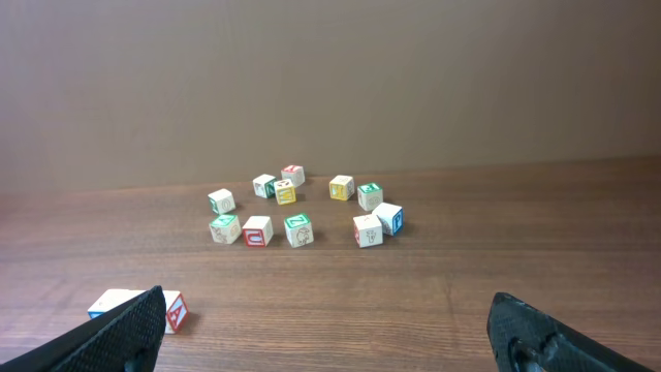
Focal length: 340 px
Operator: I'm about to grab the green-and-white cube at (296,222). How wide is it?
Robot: Best guess: 3.4 cm.
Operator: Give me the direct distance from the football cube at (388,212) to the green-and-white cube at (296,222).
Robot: Around 12.1 cm.
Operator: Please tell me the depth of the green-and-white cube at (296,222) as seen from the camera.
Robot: I'd estimate 44.1 cm.
